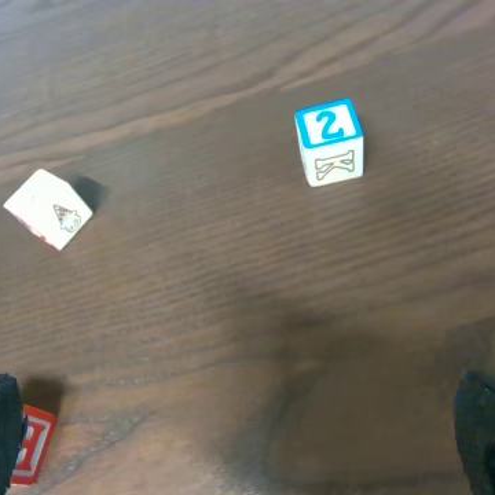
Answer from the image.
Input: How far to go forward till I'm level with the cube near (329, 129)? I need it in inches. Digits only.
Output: 6.1
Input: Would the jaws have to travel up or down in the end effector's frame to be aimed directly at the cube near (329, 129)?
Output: up
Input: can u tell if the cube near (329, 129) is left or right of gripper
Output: right
